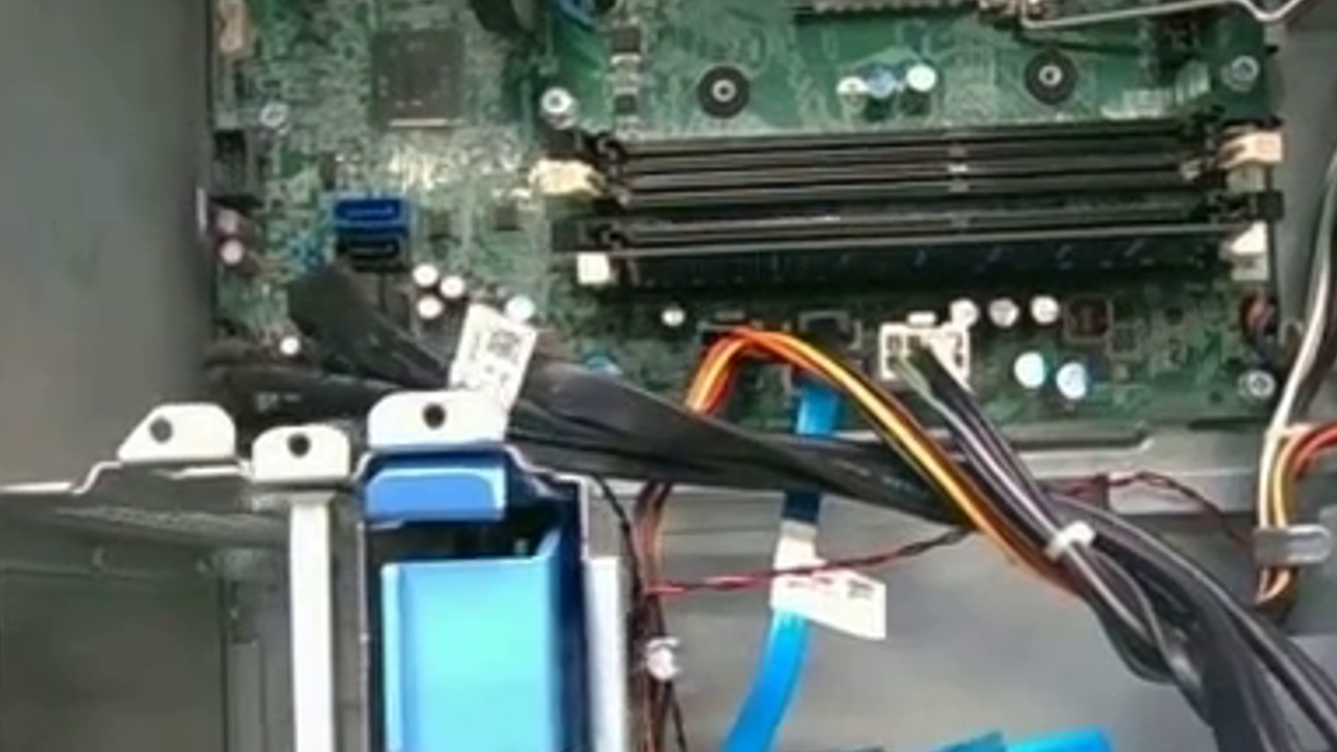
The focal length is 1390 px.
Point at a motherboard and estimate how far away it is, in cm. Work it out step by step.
Position in the image: (638, 33)
Edges: (215, 75), (1272, 75)
Size in pixels = 1272 − 215 = 1057 px
Real size ≈ 24.4 cm
Depth = focal length × real size / size in pixels = 1390 × 24.4 / 1057 = 32.1 cm
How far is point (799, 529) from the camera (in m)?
0.274
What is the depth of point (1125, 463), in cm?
32.2
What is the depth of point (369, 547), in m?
0.184
